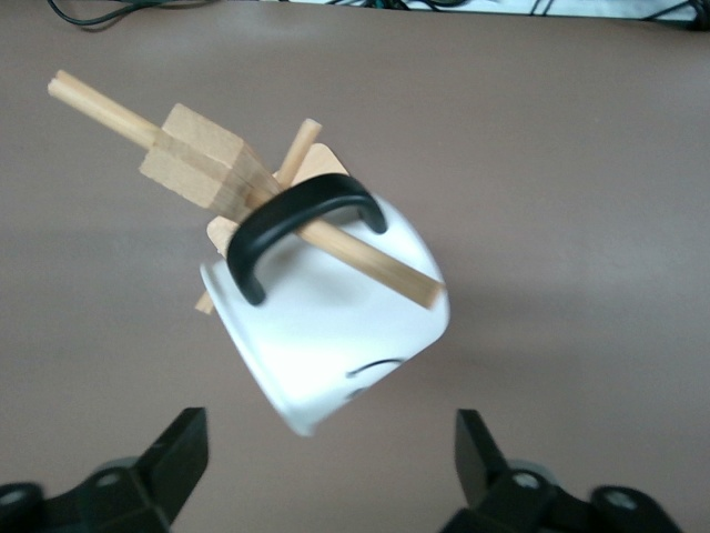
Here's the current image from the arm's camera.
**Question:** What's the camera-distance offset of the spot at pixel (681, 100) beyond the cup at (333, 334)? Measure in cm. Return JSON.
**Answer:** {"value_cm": 30.0}

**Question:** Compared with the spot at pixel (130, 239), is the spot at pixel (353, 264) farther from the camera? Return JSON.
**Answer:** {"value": false}

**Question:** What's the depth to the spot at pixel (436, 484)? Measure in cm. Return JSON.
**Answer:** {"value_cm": 46.6}

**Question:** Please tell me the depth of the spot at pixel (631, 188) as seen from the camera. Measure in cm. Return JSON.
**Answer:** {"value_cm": 47.5}

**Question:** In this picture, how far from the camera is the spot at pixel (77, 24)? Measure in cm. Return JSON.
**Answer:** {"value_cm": 47.3}

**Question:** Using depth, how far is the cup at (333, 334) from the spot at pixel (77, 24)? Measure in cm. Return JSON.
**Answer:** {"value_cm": 51.7}

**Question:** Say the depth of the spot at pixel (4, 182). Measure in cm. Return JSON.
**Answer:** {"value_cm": 47.1}

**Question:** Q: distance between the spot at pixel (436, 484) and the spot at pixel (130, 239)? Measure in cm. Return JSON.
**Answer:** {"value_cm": 43.0}

